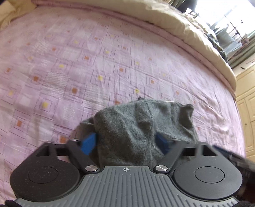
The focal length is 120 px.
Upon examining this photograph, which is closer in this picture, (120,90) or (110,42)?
(120,90)

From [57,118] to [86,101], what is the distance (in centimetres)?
5.6

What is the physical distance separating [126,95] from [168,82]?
145mm

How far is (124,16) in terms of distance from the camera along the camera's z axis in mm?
365

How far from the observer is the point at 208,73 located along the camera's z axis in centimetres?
51.8

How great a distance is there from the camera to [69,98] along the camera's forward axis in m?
0.178

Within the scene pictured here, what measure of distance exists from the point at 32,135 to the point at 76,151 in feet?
0.372

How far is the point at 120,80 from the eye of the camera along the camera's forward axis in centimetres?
23.9

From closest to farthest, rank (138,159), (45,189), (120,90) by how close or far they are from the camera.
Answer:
(45,189)
(138,159)
(120,90)

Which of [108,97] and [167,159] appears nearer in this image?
[167,159]

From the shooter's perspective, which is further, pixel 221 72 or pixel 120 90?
pixel 221 72

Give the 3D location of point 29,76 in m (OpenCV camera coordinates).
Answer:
(-0.174, -0.054, 0.156)

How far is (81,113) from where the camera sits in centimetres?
17.7

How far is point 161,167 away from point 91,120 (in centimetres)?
13.4

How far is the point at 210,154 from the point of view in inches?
2.79

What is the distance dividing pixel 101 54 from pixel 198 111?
1.040 ft

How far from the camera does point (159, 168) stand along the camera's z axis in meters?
0.062

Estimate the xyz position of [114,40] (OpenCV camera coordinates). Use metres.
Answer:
(-0.034, -0.181, 0.291)

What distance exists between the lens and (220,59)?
541 millimetres

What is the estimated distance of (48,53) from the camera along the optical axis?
191 mm

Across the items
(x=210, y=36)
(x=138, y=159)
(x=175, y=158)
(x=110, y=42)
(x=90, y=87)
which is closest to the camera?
(x=175, y=158)

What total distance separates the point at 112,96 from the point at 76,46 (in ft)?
0.488

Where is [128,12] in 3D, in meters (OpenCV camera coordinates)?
(0.005, -0.358, 0.352)
